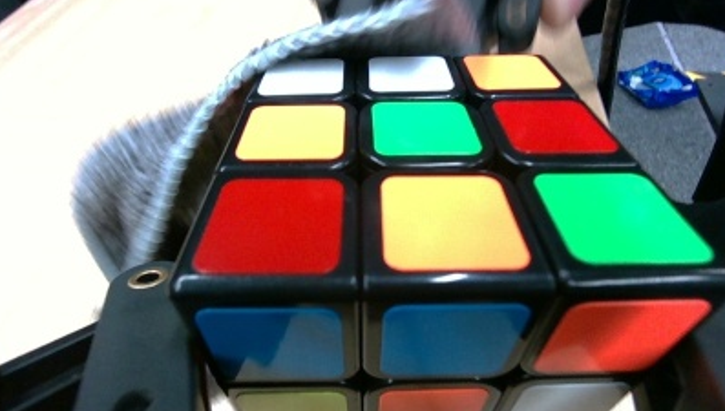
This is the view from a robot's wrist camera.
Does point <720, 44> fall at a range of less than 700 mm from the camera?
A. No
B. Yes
A. No
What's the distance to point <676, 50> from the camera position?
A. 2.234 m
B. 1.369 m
B. 1.369 m
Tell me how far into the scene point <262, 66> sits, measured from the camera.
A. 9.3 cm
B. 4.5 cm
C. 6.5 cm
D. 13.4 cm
A. 9.3 cm
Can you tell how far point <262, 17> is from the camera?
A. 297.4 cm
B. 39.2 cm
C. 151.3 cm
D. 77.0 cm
B. 39.2 cm
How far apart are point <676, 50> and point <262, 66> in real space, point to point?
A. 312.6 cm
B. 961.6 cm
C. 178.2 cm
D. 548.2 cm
C. 178.2 cm
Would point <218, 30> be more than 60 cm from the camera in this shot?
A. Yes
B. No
B. No
